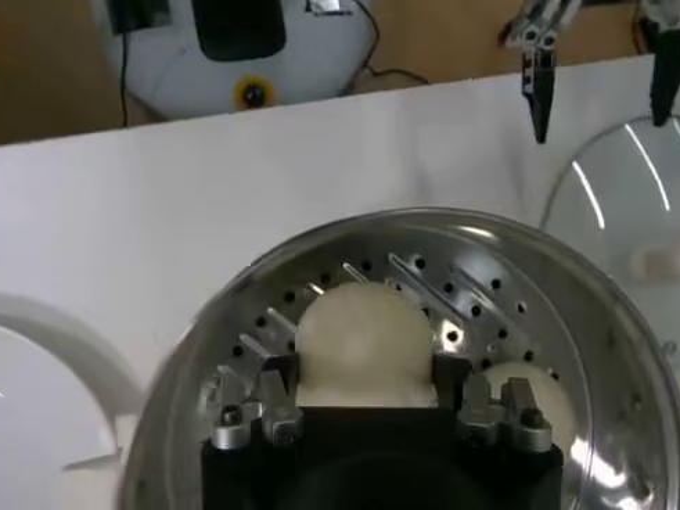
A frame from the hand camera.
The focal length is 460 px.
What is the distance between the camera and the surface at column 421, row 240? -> 29.2 cm
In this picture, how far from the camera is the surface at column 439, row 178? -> 45.9 cm
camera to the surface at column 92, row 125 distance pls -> 113.2 cm
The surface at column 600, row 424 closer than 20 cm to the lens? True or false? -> False
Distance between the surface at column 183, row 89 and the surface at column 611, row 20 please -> 117.5 cm
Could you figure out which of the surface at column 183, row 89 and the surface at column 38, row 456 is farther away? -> The surface at column 183, row 89
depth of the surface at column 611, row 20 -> 127.3 cm
